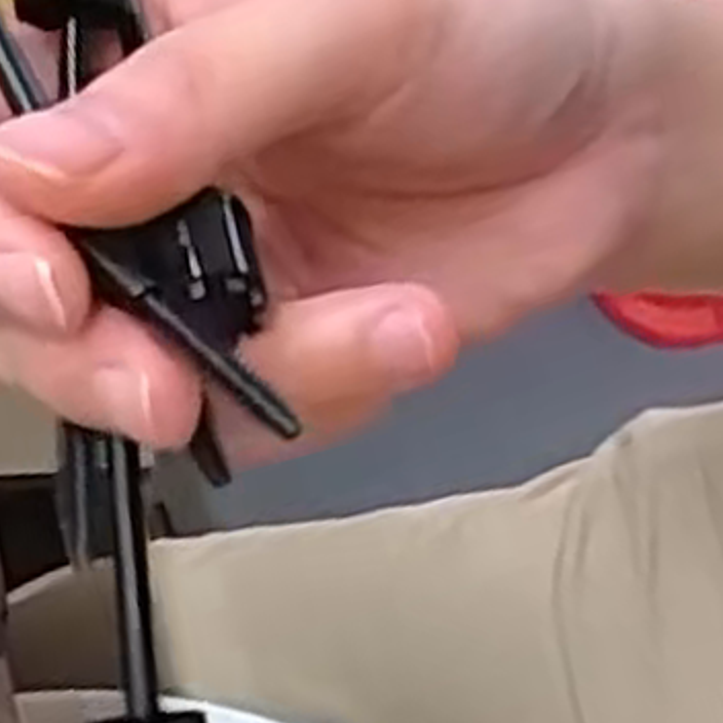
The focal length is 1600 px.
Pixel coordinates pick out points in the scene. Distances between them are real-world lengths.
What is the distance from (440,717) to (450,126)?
0.930 ft

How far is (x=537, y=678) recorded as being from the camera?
463 mm

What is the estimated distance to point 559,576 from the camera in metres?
0.471

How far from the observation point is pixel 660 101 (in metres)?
0.259

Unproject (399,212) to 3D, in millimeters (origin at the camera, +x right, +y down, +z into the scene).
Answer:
(6, -22, 241)

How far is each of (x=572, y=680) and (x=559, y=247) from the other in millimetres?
242

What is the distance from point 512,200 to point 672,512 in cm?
25.1

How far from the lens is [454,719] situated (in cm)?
46.6

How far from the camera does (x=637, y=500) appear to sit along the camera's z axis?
18.80 inches

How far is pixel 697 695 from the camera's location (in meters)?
0.452

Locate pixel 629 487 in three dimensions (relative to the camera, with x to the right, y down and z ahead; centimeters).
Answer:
(8.0, 3.8, 48.0)

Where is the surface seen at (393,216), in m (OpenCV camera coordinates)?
(0.005, -0.022, 0.241)

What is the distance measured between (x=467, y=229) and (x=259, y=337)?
2.30 inches

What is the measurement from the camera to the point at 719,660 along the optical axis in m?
0.453

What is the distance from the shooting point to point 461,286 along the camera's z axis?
244 millimetres

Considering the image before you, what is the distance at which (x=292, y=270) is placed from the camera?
24.0cm
